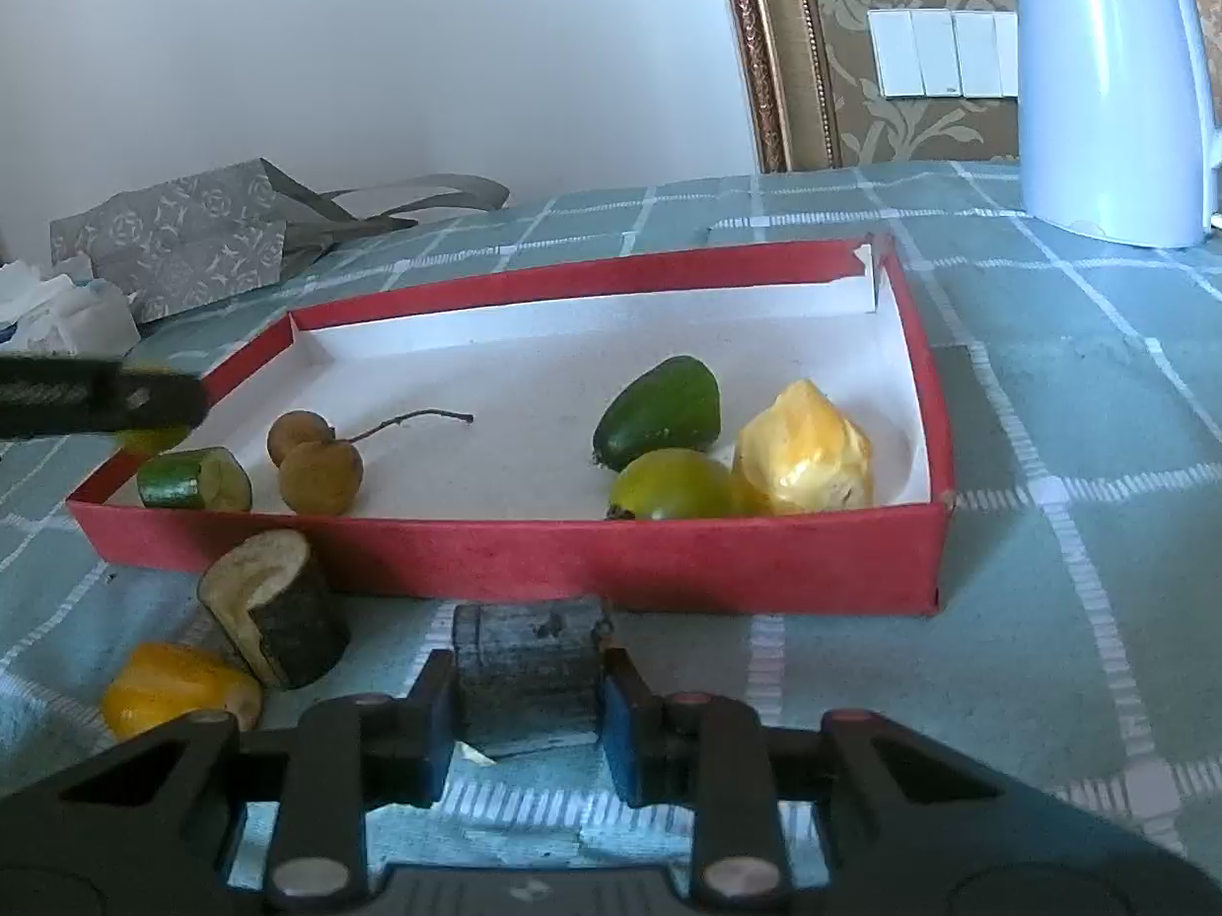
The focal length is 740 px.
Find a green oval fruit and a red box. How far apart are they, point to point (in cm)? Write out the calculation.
Green oval fruit: pixel (666, 406), depth ≈ 22.7 cm
Red box: pixel (545, 367), depth ≈ 32.6 cm
Offset across the image ≈ 4.5 cm
Depth offset = 32.6 − 22.7 = 9.9 cm
Distance = √(offset across the image² + depth offset²) = √(4.5² + 9.9²) = 10.9 cm
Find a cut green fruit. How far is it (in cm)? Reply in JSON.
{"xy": [183, 478], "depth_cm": 26.0}
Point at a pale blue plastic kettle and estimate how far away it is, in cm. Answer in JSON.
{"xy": [1088, 158], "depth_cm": 32.5}
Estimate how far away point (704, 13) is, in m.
0.653
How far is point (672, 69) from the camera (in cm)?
69.9
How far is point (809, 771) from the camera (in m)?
0.083
